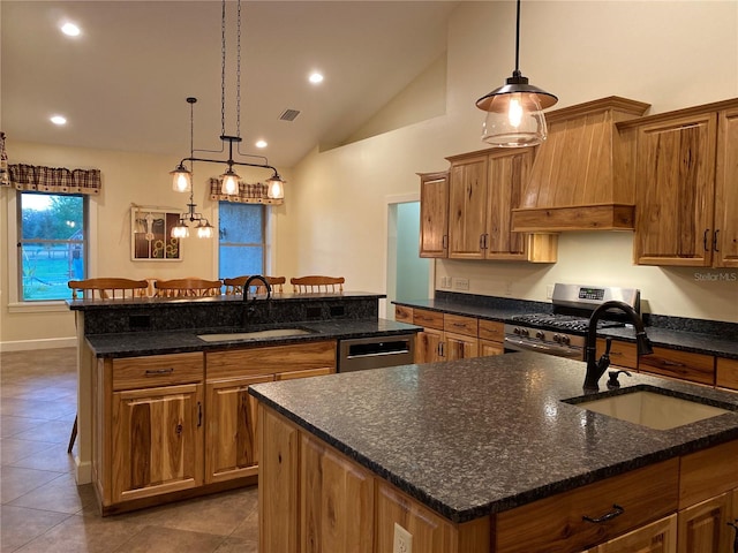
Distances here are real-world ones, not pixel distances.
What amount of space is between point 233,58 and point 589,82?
11.4 feet

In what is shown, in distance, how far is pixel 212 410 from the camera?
9.43ft

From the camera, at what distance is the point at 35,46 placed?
5.03 meters

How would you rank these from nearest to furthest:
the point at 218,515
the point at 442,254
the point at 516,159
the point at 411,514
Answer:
the point at 411,514 < the point at 218,515 < the point at 516,159 < the point at 442,254

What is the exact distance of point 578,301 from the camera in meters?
4.07

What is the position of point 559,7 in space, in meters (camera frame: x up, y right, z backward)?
(2.15, 1.53, -4.34)

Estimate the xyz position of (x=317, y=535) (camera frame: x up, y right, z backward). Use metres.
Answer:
(-0.73, -0.15, -1.54)

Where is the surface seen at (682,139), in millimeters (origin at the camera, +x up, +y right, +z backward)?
(808, 1851, -3207)

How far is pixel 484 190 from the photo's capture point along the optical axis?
465 centimetres

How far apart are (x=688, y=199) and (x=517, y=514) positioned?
278 cm

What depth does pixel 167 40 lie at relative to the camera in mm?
5160

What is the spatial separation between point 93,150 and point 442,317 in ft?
17.6

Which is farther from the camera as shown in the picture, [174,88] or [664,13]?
[174,88]

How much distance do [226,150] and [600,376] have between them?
21.8 feet

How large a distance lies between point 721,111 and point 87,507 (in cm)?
405

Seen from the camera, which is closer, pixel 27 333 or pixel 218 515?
pixel 218 515

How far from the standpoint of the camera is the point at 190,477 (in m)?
2.86

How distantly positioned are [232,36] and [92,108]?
210 cm

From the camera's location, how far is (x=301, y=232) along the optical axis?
8.43 metres

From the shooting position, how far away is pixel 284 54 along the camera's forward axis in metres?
5.59

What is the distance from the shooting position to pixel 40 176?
684cm

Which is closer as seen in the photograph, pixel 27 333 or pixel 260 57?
pixel 260 57

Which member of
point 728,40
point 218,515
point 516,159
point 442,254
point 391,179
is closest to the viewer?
point 218,515
